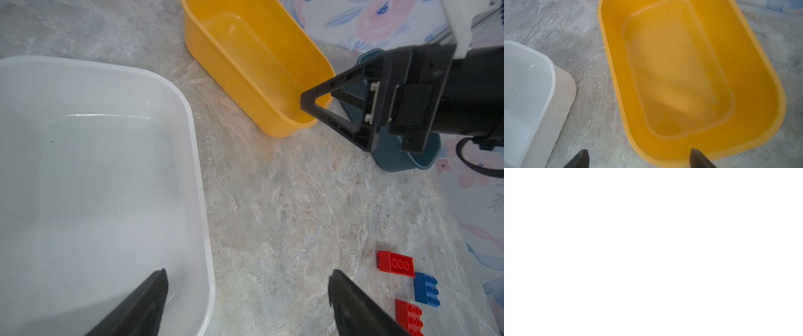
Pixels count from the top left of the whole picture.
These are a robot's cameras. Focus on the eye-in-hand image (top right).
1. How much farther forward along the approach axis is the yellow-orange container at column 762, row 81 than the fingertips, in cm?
6.0 cm
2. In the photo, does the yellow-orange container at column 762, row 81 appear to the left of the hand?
no
